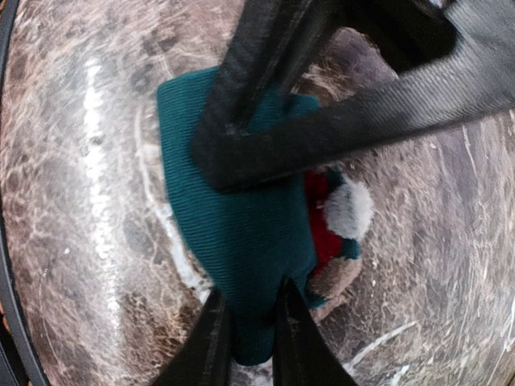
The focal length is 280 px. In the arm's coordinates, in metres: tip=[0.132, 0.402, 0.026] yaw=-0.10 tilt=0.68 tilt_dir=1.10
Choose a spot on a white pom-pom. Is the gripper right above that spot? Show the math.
White pom-pom: pixel (349, 205)
Where the gripper would land: (253, 292)
Offset right in the picture ≈ 0.035 m
Offset up in the picture ≈ 0.027 m
Picture right, in the arm's axes = (cos(yaw), sin(yaw)) = (cos(-0.10), sin(-0.10)) = (0.995, -0.100)
Picture up, in the arm's axes = (-sin(yaw), cos(yaw)) = (0.100, 0.995)
Move = offset right × picture right + offset up × picture up = 0.035 × (0.995, -0.100) + 0.027 × (0.100, 0.995) = (0.038, 0.023) m
Goal = tip + move = (0.132, 0.402) + (0.038, 0.023) = (0.170, 0.425) m
Length of the move = √(0.038² + 0.023²) = 0.044 m
Lined up (within 0.02 m)? 0.044 ≥ 0.02, so no
